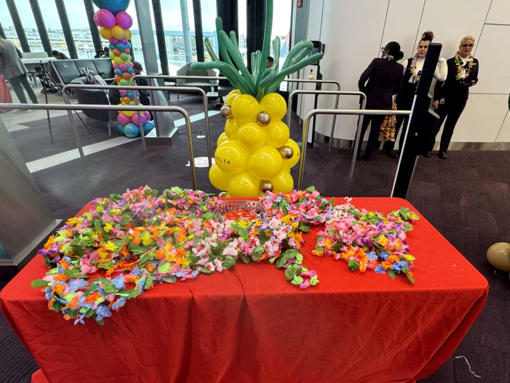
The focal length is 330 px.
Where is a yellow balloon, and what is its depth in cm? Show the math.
Position in the image: (265, 162)
Edges: (248, 166), (282, 158)
Apparent size = √((282 - 248)² + (166 - 158)²) = 35 px
True size ≈ 25.3 cm
Depth = focal length · true size / apparent size = 330 · 25.3 / 35 = 238.5 cm
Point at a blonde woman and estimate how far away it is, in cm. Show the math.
Position in the image: (454, 92)
Edges: (439, 157), (470, 36)
Apparent size = √((470 - 439)² + (157 - 36)²) = 125 px
True size ≈ 155.0 cm
Depth = focal length · true size / apparent size = 330 · 155.0 / 125 = 409.2 cm
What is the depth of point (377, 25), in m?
4.194
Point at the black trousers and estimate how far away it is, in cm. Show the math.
Position in the image: (450, 122)
Edges: (439, 150), (456, 98)
Apparent size = √((456 - 439)² + (150 - 98)²) = 55 px
True size ≈ 71.1 cm
Depth = focal length · true size / apparent size = 330 · 71.1 / 55 = 426.6 cm
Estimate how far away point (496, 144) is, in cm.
494.8
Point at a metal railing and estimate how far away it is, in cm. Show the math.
Position in the image: (142, 89)
Edges: (62, 88), (208, 116)
Apparent size = √((208 - 62)² + (116 - 88)²) = 149 px
True size ≈ 162.1 cm
Depth = focal length · true size / apparent size = 330 · 162.1 / 149 = 359.0 cm
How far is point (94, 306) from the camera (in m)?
1.508
